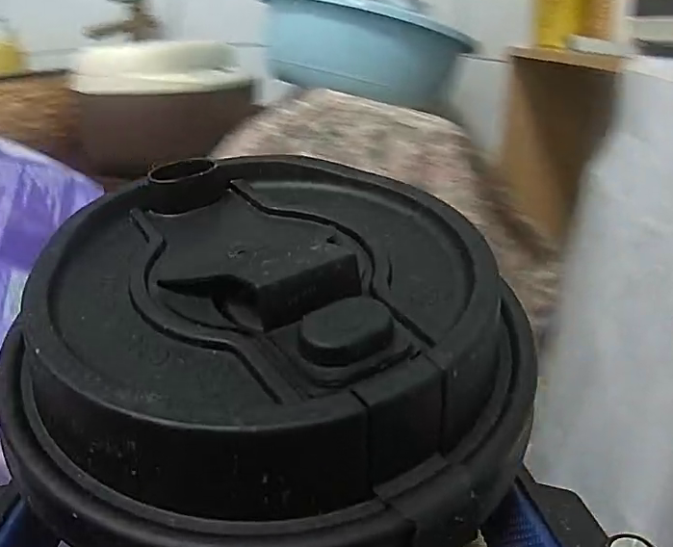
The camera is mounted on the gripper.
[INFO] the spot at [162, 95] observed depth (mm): 715
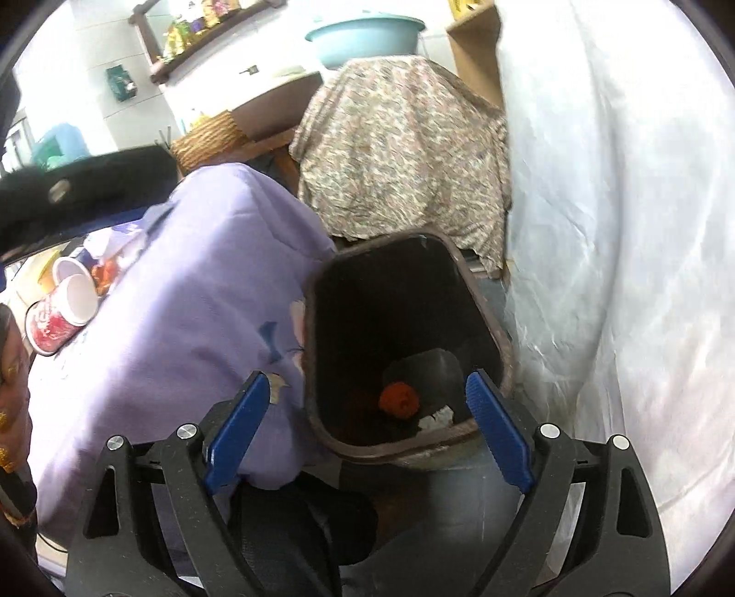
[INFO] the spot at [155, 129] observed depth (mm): 839
